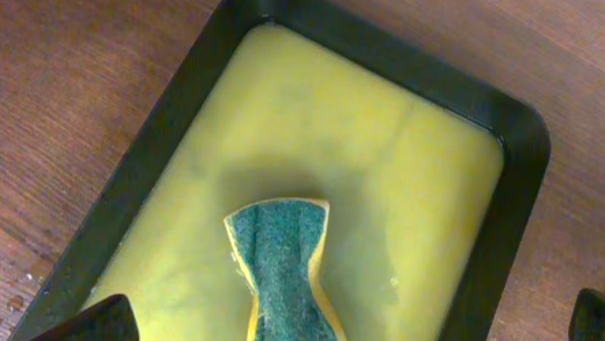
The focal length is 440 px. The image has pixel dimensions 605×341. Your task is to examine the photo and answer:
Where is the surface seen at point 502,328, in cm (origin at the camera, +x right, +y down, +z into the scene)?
(11.3, 9.0, 24.0)

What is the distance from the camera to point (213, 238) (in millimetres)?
240

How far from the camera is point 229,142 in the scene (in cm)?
25.1

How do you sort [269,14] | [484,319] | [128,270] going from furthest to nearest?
[269,14]
[128,270]
[484,319]

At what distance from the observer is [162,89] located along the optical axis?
10.22 inches

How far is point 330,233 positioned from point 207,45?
0.121 metres

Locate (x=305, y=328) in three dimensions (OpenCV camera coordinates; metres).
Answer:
(0.002, 0.073, 0.209)

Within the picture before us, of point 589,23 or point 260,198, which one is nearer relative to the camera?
point 260,198

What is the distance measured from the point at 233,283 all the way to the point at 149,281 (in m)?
0.042

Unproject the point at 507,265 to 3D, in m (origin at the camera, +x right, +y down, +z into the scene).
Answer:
(0.104, 0.048, 0.213)

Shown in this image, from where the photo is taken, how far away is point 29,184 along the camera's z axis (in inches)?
9.70

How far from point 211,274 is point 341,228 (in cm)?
7.2

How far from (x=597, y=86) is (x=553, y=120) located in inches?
1.75

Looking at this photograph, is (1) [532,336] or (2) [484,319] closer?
(2) [484,319]

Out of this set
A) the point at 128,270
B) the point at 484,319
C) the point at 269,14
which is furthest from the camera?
the point at 269,14

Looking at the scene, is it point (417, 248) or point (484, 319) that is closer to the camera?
point (484, 319)

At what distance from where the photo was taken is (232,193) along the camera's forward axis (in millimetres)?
246

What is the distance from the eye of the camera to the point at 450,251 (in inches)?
9.59

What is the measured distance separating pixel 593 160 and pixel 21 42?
348mm

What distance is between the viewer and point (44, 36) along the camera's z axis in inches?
10.37

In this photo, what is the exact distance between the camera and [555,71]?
10.85 inches

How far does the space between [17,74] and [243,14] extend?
0.126m

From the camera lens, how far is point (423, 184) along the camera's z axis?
251 millimetres
